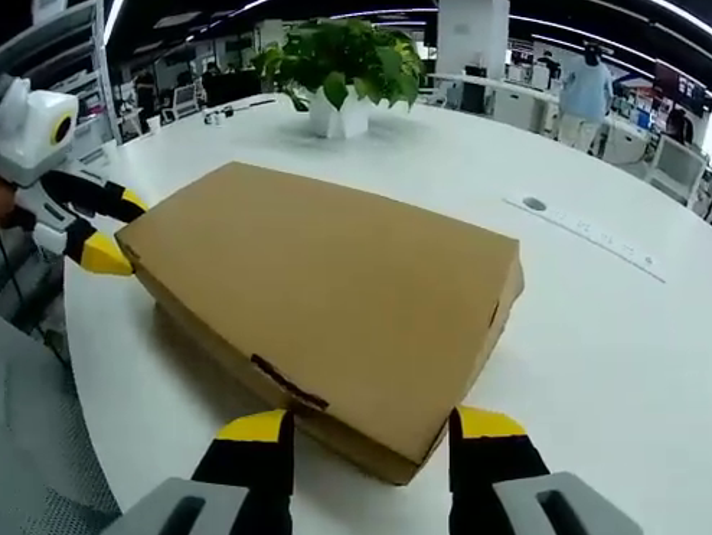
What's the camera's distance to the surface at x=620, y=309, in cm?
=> 23.9 cm
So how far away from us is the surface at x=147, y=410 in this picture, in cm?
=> 18.2 cm
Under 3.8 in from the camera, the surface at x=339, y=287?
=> no
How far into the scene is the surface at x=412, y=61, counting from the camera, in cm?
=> 53.4 cm
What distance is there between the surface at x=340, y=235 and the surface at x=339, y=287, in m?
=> 0.043 m
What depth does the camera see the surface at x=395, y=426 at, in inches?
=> 3.7 in
